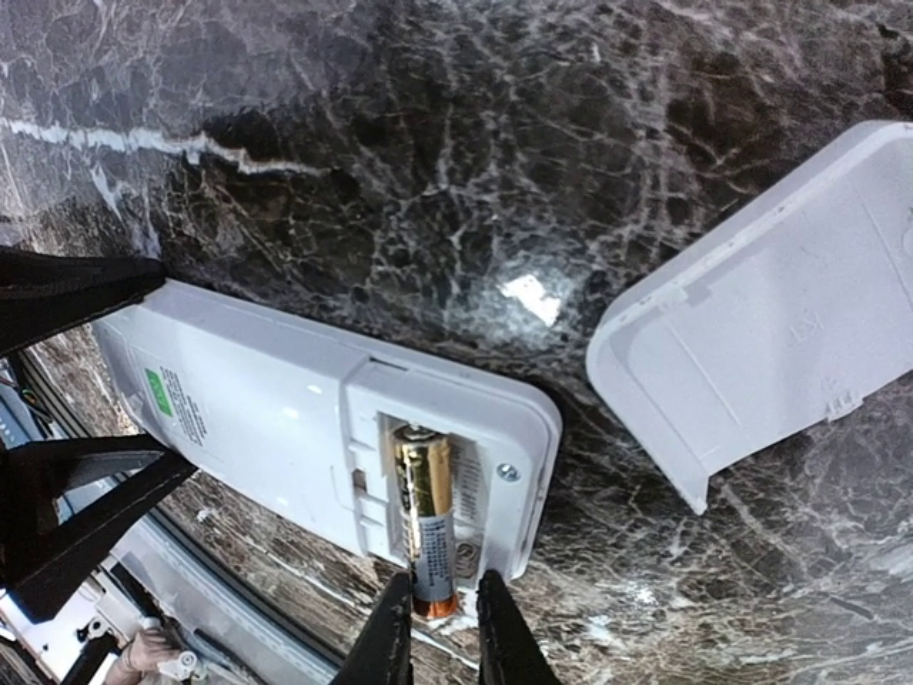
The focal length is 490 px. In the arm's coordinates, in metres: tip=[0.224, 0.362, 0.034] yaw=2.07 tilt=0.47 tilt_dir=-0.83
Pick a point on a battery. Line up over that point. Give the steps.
Battery: at (422, 450)
Where the gripper would land: (460, 564)
Gap right in the picture ~ -0.006 m
Gap up in the picture ~ 0.034 m
Picture right, in the arm's axes = (cos(yaw), sin(yaw)) = (cos(2.07), sin(2.07)) = (-0.479, 0.878)
Picture up, in the arm's axes = (-sin(yaw), cos(yaw)) = (-0.878, -0.479)
Move = gap right * picture right + gap up * picture up = -0.006 * (-0.479, 0.878) + 0.034 * (-0.878, -0.479) = (-0.027, -0.022) m
Goal = tip + move = (0.224, 0.362) + (-0.027, -0.022) = (0.197, 0.340) m
Distance to move = sqrt((-0.027)**2 + (-0.022)**2) = 0.035 m
Lined up before the move (within 0.02 m)? 0.035 >= 0.02, so no
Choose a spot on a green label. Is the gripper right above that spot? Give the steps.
Green label: at (157, 386)
Where the gripper would land: (460, 564)
Gap right in the picture ~ -0.086 m
Gap up in the picture ~ 0.024 m
Picture right, in the arm's axes = (cos(yaw), sin(yaw)) = (cos(2.07), sin(2.07)) = (-0.479, 0.878)
Picture up, in the arm's axes = (-sin(yaw), cos(yaw)) = (-0.878, -0.479)
Move = gap right * picture right + gap up * picture up = -0.086 * (-0.479, 0.878) + 0.024 * (-0.878, -0.479) = (0.020, -0.087) m
Goal = tip + move = (0.224, 0.362) + (0.020, -0.087) = (0.244, 0.275) m
Distance to move = sqrt(0.020**2 + (-0.087)**2) = 0.089 m
Lined up (within 0.02 m)? 0.089 >= 0.02, so no
